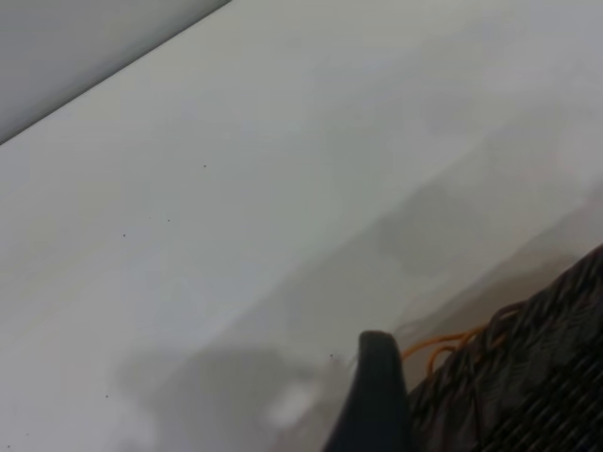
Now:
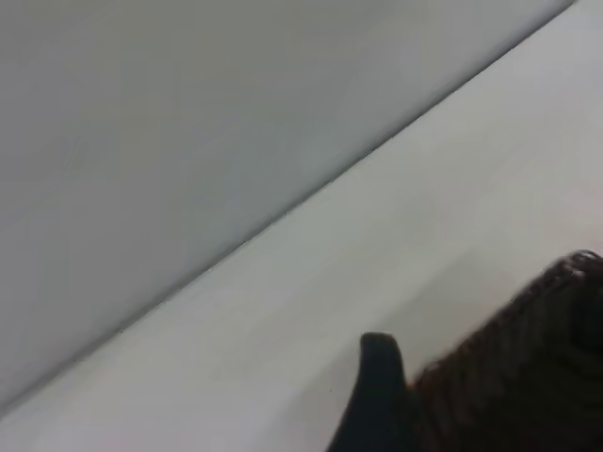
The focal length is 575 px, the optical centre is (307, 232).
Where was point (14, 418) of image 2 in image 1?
out of view
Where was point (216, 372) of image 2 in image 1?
[66, 289]
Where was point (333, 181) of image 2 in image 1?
out of view
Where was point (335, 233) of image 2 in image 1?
[280, 60]
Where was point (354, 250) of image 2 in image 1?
[312, 91]
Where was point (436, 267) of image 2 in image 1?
[448, 129]
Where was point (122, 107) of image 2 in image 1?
out of view
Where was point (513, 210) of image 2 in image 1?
[571, 42]
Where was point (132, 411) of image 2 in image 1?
out of view
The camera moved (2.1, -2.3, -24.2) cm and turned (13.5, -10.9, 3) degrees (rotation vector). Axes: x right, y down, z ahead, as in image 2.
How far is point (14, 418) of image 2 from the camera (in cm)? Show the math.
Match in image 1: out of view, so can't triangulate
Estimated depth ≈ 58.2 cm
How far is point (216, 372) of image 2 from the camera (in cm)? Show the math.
Match in image 1: (66, 289)
Lens distortion: small
Corrected for the turn = (66, 289) rotated by (-13.5, 10.9, -3) degrees = (184, 434)
Shift in y = 434 - 372 = 62 px
Pixels from centre = 434 - 232 = 202 px
Depth = (focal length · move down - pixels from centre · move ahead) / shift = (575 · (-2.3) - 202 · (-24.2)) / 62 = (-1322.5 - (-4888.4)) / 62 = 3565.9 / 62 = 57.5 cm
